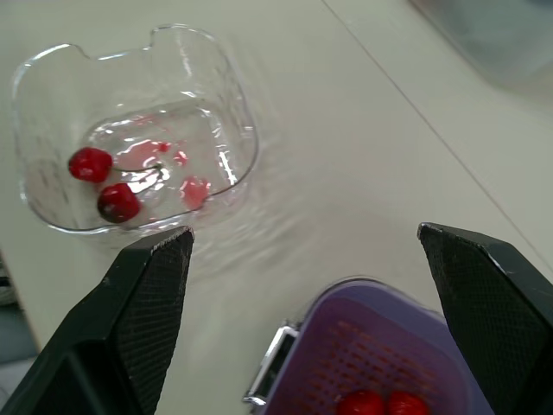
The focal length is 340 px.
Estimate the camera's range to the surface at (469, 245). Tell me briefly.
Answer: Looks like 3.0 inches.
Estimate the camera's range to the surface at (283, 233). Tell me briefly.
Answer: Looks like 11.3 inches.
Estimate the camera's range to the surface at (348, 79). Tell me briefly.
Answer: Looks like 13.9 inches.
